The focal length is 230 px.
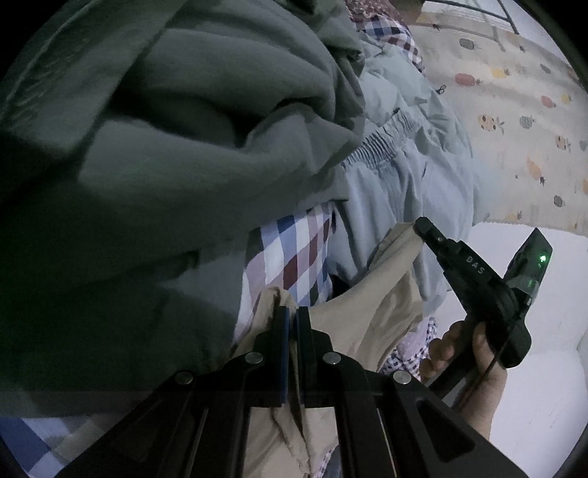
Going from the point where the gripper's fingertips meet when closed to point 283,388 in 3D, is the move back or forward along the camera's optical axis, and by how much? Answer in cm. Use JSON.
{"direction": "back", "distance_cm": 5.9}

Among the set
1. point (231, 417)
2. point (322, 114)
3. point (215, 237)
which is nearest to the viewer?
point (231, 417)

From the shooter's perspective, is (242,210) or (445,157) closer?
(242,210)

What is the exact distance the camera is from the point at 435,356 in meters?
0.195

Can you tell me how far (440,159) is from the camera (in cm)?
36.8

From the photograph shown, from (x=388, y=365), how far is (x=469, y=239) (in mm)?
818

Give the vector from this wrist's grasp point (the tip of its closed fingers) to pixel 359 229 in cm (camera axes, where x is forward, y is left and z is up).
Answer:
(14.2, -8.8, 6.6)

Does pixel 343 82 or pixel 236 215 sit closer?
pixel 236 215

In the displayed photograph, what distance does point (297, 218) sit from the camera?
17.8 cm

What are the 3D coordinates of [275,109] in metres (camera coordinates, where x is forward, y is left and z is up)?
(0.075, 0.005, 0.057)

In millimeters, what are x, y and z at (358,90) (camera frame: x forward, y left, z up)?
(154, -61, 145)

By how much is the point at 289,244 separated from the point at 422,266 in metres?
0.253

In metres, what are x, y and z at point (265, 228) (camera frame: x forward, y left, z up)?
(0.137, 0.014, 0.016)

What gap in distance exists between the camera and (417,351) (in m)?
0.899

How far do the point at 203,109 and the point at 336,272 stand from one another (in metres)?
0.260

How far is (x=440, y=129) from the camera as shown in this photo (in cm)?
41.7

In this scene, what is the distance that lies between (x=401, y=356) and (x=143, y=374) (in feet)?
3.673

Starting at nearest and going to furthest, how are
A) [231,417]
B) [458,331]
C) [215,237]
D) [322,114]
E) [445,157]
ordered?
[231,417] → [215,237] → [322,114] → [458,331] → [445,157]

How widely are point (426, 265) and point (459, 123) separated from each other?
462 millimetres

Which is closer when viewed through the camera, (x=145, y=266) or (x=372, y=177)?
(x=145, y=266)

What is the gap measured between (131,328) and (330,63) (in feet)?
0.466

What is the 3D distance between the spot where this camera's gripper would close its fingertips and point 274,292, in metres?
0.020

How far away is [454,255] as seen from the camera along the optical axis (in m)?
0.178

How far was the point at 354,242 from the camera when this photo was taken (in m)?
0.275

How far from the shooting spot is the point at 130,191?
0.032 meters

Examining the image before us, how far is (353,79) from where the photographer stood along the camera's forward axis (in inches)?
5.76

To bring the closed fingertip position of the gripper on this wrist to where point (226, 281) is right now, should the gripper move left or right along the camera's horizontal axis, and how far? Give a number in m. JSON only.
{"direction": "left", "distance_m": 0.025}
